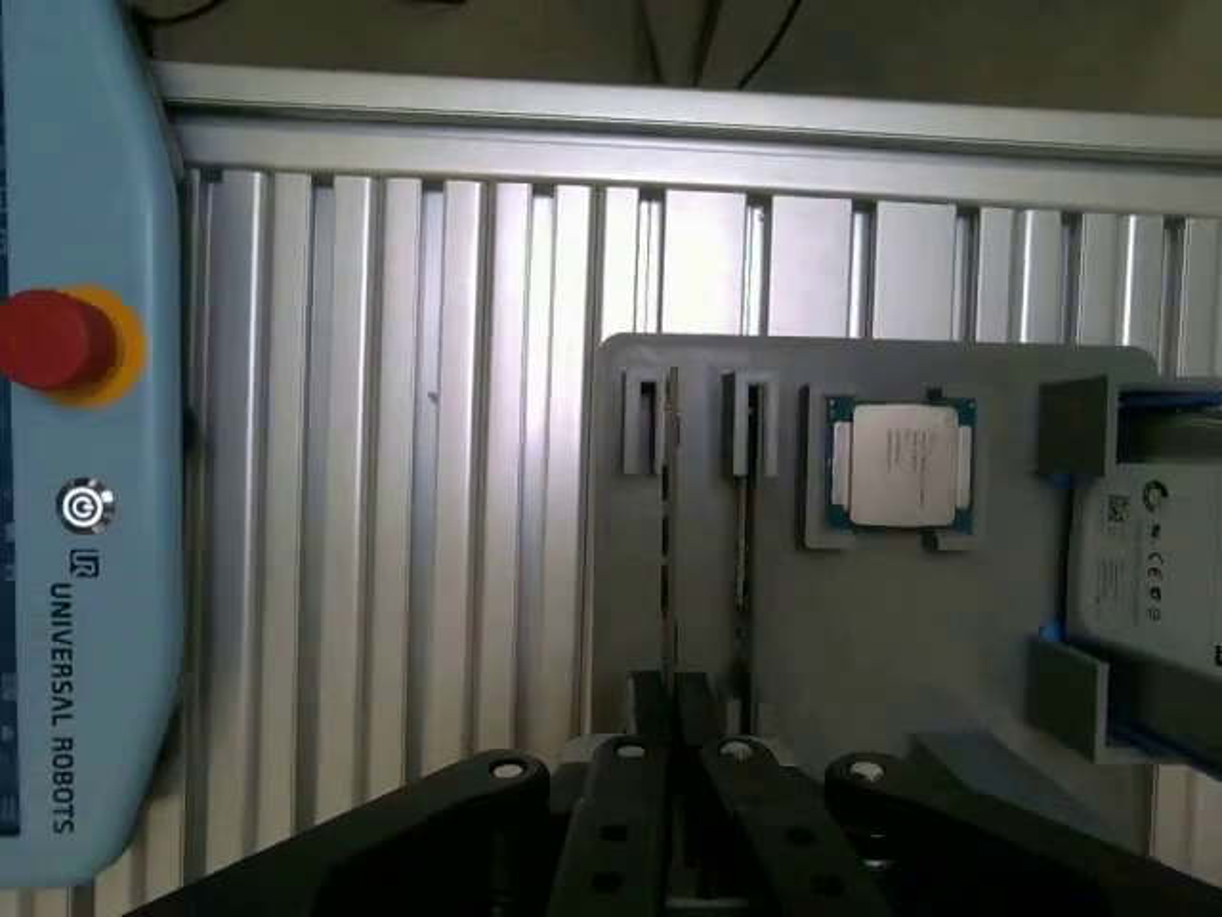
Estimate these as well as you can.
Edge to edge, the square silver processor chip spans 0.039 meters.
Weighing the red button against the square silver processor chip for camera distance, the nearer is the red button.
